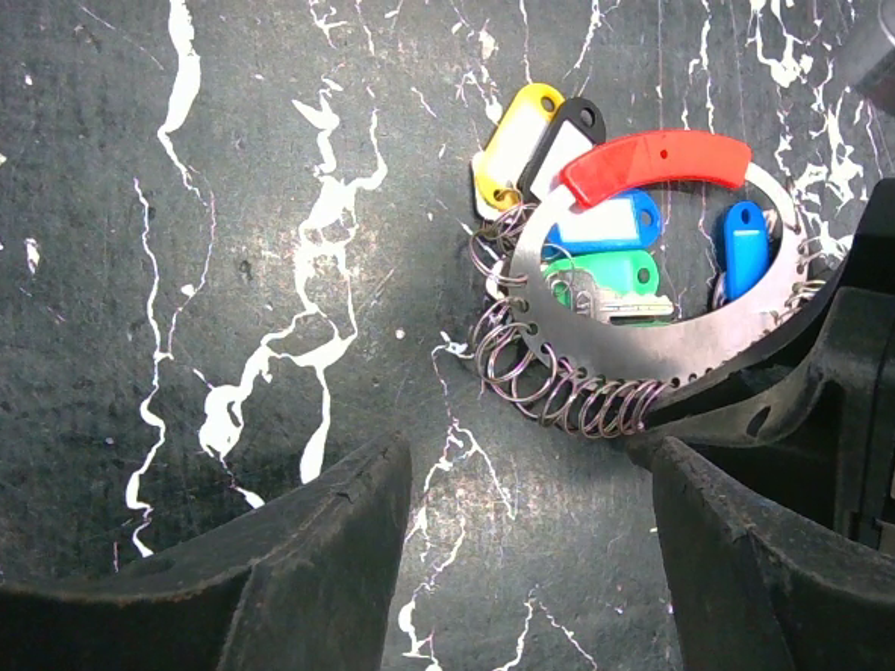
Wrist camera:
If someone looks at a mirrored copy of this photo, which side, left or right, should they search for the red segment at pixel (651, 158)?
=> Left.
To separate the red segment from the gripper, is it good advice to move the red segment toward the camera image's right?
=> Yes.
